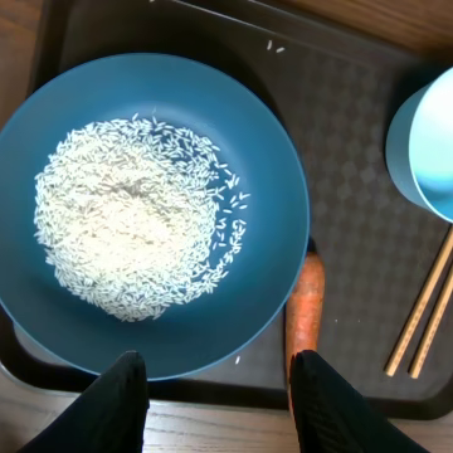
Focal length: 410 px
For someone facing the lens head-on, which arm, left or right, could reach the black tray at column 335, row 79 without crossing their body?
Answer: left
Is the part of the black tray at column 335, row 79 lost if only the right half of the frame is kept?
Answer: no
